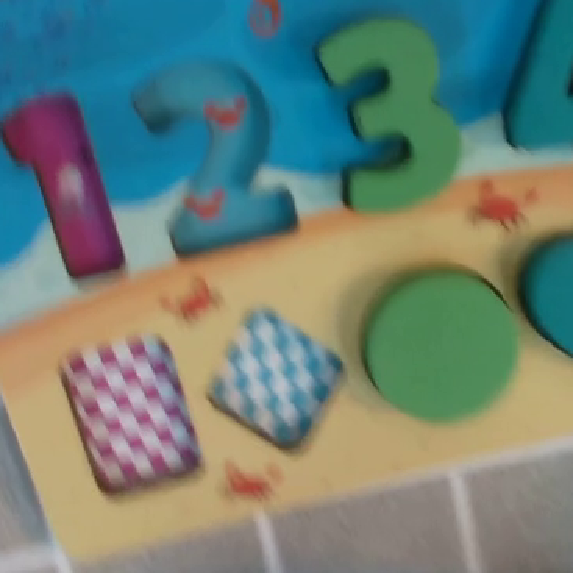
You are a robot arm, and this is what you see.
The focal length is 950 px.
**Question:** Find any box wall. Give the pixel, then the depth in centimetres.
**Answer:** Box wall not visible

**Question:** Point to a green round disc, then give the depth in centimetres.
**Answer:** (444, 344), 20.5 centimetres

